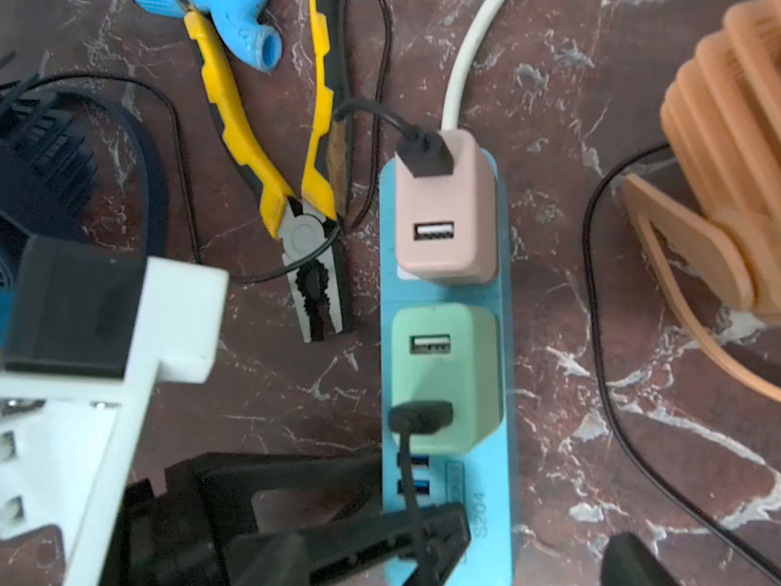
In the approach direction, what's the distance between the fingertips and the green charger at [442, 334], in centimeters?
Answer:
Approximately 7.3 cm
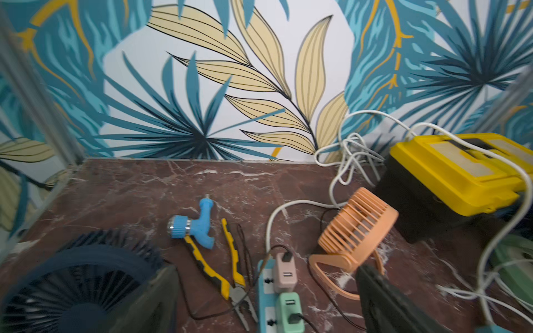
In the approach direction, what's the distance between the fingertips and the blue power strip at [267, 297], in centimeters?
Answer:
Approximately 10.2 cm
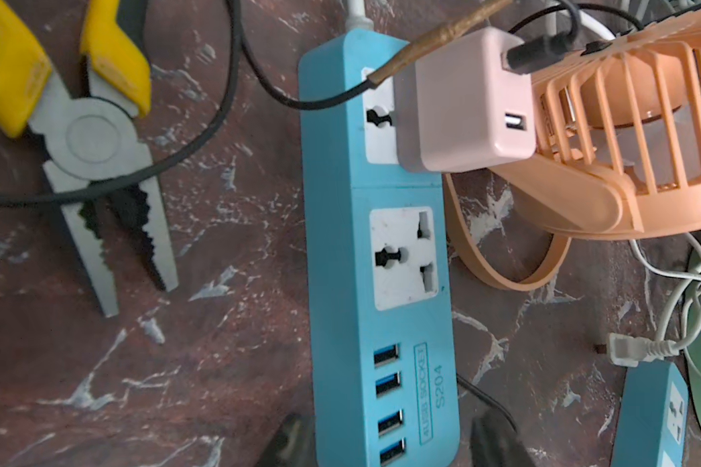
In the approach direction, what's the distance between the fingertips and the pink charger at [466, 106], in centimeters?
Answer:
Approximately 8.1 cm
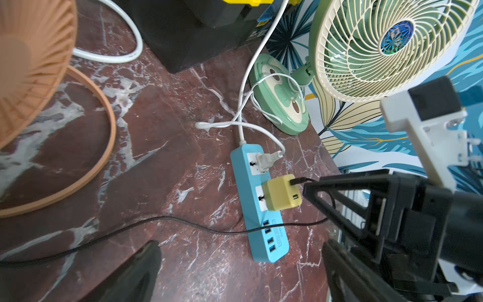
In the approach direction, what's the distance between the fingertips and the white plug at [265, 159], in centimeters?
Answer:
Approximately 16.5 cm
